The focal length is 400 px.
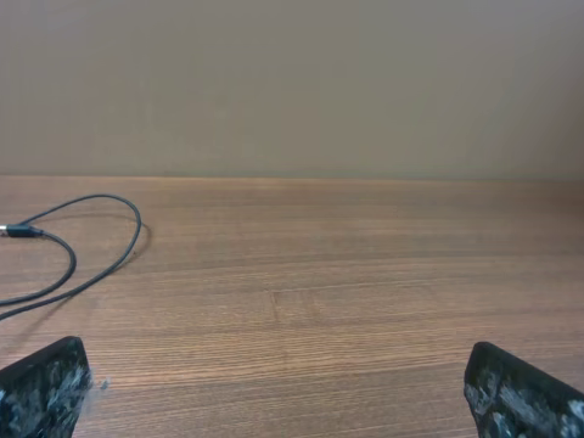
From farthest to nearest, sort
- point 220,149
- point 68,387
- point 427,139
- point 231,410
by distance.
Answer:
point 427,139 → point 220,149 → point 231,410 → point 68,387

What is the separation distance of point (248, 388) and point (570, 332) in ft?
1.03

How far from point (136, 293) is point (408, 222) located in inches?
14.21

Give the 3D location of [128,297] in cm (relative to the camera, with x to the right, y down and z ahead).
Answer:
(-15.2, 7.3, 36.0)

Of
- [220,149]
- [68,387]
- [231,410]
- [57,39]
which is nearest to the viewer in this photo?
[68,387]

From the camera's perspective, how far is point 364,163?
67.0cm

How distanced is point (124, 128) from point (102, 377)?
390 mm

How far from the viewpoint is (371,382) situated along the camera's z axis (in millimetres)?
309

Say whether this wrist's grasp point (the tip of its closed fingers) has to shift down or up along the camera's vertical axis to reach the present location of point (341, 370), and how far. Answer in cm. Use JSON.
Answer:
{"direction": "down", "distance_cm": 8.7}

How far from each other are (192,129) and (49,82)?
197 millimetres

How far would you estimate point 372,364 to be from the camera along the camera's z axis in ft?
1.06

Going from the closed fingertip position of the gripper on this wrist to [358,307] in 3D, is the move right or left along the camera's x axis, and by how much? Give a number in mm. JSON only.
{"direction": "right", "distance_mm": 68}

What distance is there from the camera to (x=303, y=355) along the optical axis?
12.77 inches

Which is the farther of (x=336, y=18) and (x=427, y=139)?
(x=427, y=139)

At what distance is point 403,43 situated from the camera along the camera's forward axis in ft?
1.91

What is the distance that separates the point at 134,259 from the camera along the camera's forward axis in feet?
1.35

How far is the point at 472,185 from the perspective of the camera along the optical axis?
0.69m

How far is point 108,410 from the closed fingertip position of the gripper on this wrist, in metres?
0.23

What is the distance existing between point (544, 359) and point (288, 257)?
25.8cm

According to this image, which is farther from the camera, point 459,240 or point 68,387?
point 459,240

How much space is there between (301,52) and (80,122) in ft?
1.08

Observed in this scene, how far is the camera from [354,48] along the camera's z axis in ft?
1.88

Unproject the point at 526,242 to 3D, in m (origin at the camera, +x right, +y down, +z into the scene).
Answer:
(0.311, 0.032, 0.529)

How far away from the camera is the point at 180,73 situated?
1.791 feet

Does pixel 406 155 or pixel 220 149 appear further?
pixel 406 155

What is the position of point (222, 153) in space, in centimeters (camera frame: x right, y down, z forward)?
(-11.0, -10.2, 61.6)

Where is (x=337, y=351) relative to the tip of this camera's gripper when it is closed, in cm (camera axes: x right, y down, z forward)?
(4.2, 7.7, 23.7)
